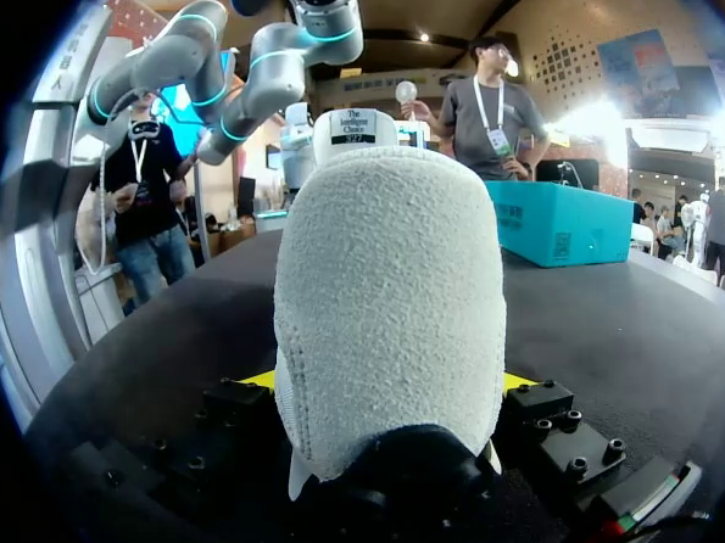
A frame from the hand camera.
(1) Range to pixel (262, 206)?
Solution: That's 210.4 centimetres.
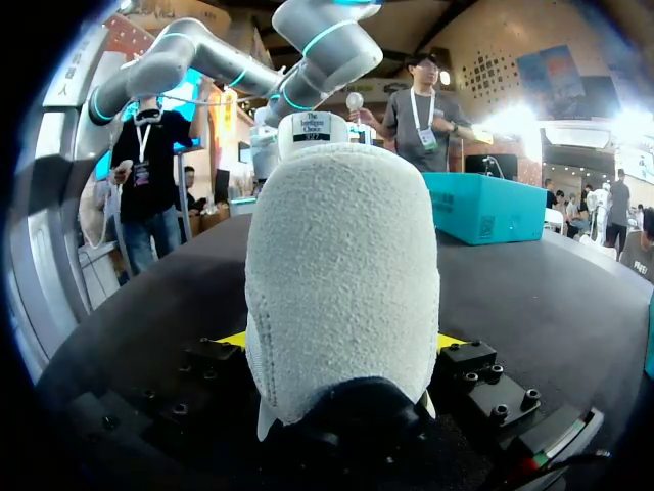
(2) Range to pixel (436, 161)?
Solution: That's 104.7 centimetres.
